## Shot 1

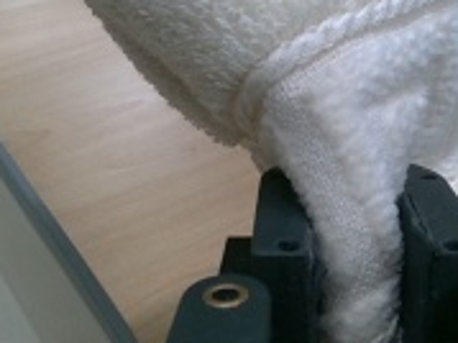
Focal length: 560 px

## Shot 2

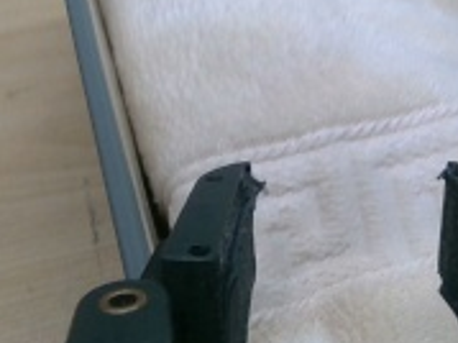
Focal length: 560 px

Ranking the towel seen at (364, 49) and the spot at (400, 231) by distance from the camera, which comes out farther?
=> The towel seen at (364, 49)
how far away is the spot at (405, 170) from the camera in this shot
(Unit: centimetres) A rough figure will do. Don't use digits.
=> Sixteen centimetres
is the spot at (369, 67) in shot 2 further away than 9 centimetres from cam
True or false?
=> True
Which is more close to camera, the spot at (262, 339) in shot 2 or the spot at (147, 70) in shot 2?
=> The spot at (262, 339) in shot 2
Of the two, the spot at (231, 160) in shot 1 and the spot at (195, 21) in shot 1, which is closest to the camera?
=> The spot at (195, 21) in shot 1
